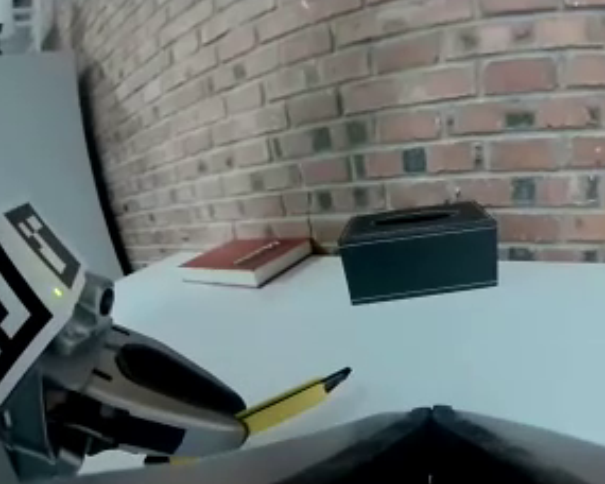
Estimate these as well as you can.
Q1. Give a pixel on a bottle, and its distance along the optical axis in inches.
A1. I can't answer that: there isn't a bottle in the photo.

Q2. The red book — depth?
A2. 25.2 inches.

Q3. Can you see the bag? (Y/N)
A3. N.

